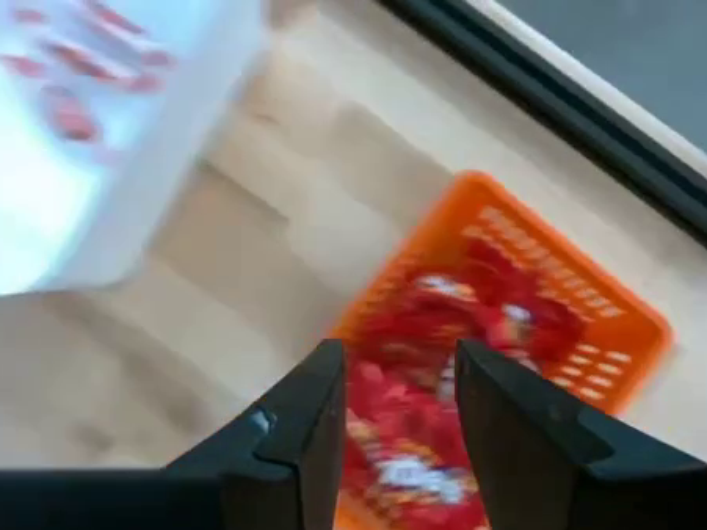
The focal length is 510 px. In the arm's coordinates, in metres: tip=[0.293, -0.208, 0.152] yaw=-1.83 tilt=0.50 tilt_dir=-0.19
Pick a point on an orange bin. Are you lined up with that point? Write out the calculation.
Orange bin: at (602, 373)
Spot straight below the gripper: (398, 359)
Gap right in the picture ~ 0.092 m
Gap up in the picture ~ -0.007 m
Picture right, in the arm's axes = (cos(yaw), sin(yaw)) = (cos(-1.83), sin(-1.83)) = (-0.256, -0.967)
Picture up, in the arm's axes = (-sin(yaw), cos(yaw)) = (0.967, -0.256)
Move = gap right * picture right + gap up * picture up = 0.092 * (-0.256, -0.967) + (-0.007) * (0.967, -0.256) = (-0.030, -0.087) m
Goal = tip + move = (0.293, -0.208) + (-0.030, -0.087) = (0.263, -0.295) m
Length of the move = sqrt((-0.030)**2 + (-0.087)**2) = 0.092 m
Lined up (within 0.02 m)? 0.092 >= 0.02, so no
